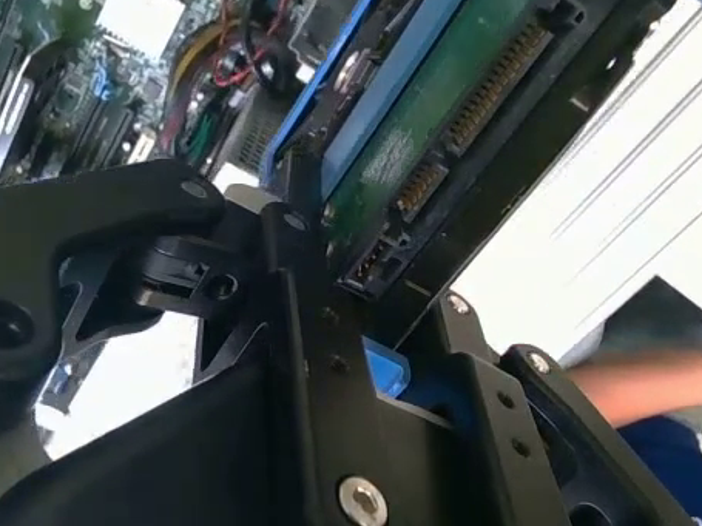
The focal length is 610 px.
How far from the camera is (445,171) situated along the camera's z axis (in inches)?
4.14

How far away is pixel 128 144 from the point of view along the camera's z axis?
0.423 m

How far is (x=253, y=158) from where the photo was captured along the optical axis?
30.2cm

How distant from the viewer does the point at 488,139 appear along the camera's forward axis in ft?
0.333

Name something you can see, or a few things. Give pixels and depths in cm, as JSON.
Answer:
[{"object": "disk", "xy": [475, 96], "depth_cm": 10.0}]

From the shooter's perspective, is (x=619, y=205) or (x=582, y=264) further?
(x=582, y=264)

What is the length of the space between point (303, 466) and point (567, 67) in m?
0.071

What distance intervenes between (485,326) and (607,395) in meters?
0.310

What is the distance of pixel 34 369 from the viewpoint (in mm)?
61

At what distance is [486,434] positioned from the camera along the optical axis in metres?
0.085

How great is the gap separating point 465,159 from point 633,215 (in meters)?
0.446

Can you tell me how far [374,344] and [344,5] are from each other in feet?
0.721

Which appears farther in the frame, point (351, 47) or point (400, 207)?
point (351, 47)

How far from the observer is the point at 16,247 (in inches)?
2.82

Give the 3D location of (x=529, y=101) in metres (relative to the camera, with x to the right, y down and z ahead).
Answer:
(0.029, -0.026, 0.098)

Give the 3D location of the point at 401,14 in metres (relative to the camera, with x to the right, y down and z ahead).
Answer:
(0.012, -0.059, 0.142)

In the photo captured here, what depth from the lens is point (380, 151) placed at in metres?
0.121

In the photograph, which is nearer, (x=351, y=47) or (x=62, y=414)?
(x=351, y=47)
